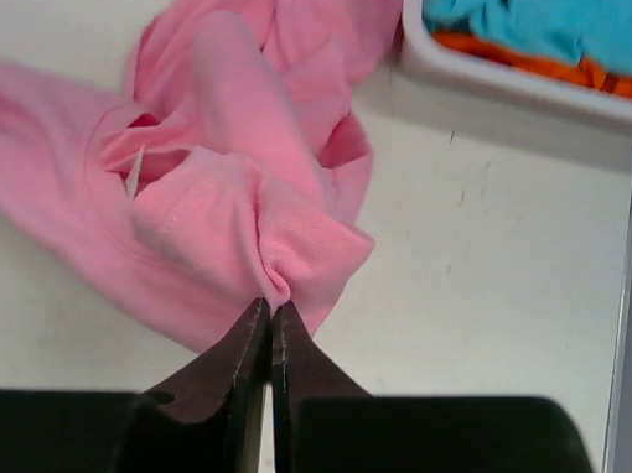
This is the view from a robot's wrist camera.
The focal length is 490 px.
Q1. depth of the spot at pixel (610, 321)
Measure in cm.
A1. approximately 49.3 centimetres

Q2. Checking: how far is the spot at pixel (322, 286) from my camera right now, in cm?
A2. approximately 17.4 centimetres

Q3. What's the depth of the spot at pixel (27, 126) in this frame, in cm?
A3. approximately 32.0 centimetres

